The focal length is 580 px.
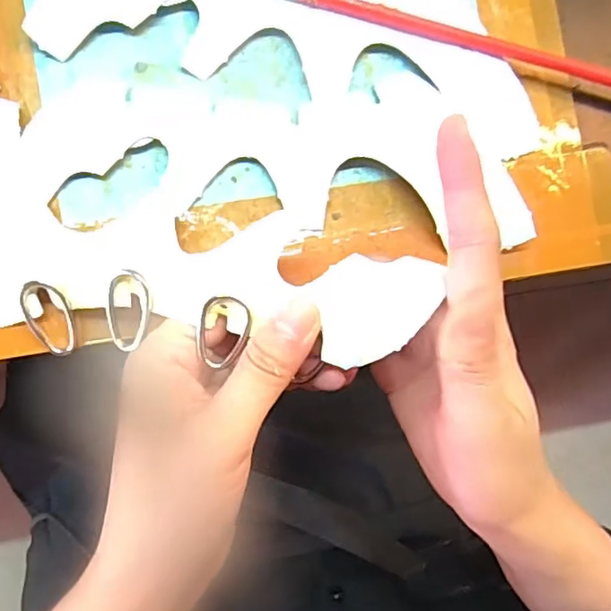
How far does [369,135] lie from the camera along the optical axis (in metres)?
0.257

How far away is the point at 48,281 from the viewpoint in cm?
22.9

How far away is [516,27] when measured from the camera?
285 mm

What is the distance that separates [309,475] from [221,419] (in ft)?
0.679

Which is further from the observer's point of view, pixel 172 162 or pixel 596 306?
pixel 596 306

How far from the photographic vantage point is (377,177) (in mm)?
265

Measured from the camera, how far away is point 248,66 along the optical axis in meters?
0.261

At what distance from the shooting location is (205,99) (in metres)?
0.254

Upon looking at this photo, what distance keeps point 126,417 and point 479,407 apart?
0.123 metres

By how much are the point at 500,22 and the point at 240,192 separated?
0.502 ft

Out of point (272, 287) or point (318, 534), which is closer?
point (272, 287)

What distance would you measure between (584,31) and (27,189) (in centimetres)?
27.5

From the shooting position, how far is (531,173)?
0.280 metres

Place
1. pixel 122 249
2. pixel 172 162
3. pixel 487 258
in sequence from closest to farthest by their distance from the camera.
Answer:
pixel 487 258 < pixel 122 249 < pixel 172 162

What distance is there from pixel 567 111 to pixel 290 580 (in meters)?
0.301

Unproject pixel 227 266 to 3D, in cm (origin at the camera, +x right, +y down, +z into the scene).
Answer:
(-2.9, -1.5, 21.5)

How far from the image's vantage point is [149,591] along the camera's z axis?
7.61 inches

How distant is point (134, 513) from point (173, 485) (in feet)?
0.061

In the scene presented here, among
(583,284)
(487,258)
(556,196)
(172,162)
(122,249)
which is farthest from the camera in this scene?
(583,284)

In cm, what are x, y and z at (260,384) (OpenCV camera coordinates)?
(-1.6, 2.7, 19.7)

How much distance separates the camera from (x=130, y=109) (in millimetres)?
247

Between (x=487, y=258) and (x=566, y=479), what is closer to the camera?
(x=487, y=258)

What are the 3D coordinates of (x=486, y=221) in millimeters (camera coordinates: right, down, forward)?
(63, -29, 202)
